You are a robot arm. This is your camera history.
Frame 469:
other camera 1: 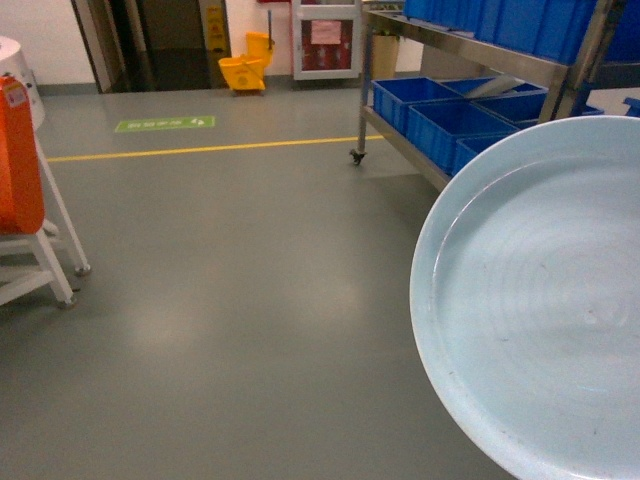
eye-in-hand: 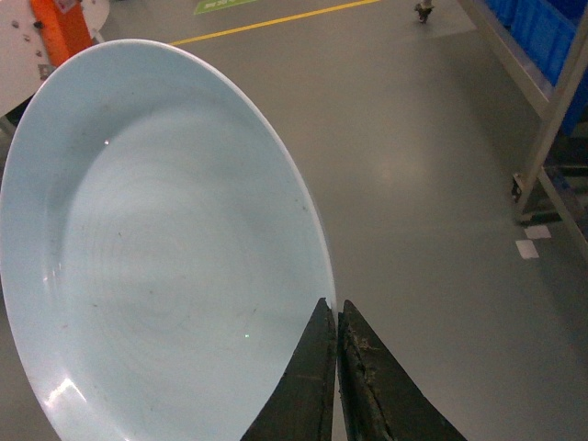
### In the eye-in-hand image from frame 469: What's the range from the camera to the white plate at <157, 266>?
About 0.150 m.

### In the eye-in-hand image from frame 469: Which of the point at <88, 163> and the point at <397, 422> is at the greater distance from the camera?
The point at <88, 163>.

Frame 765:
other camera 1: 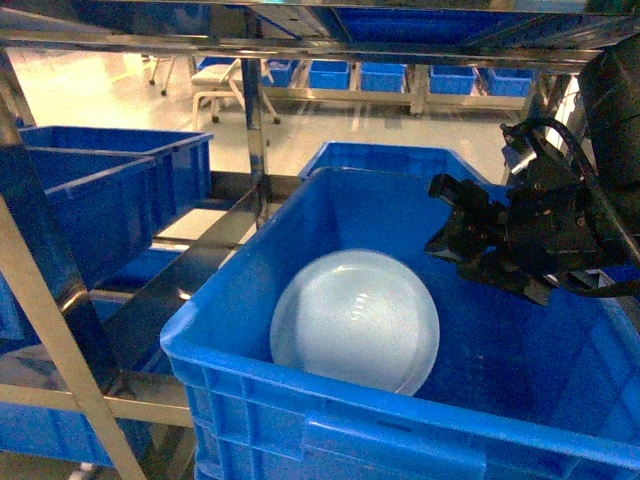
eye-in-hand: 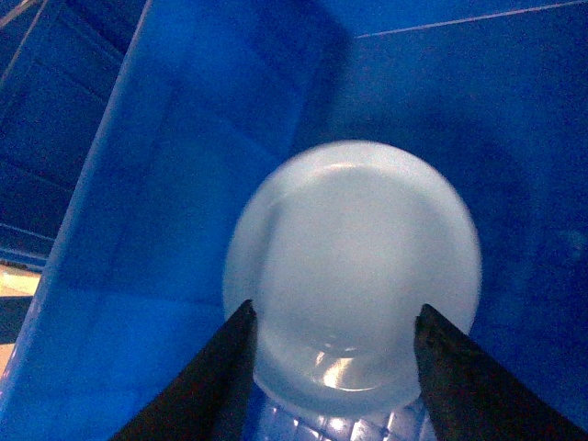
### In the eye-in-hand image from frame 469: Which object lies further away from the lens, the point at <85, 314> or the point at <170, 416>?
The point at <85, 314>.

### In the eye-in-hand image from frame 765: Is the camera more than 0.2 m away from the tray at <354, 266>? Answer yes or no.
Yes.

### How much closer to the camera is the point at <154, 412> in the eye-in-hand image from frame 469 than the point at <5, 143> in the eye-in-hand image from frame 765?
0.261 m.

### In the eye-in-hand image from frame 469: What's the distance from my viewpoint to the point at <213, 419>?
About 0.141 m.

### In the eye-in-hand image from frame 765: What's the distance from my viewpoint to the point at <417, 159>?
About 0.263 m.

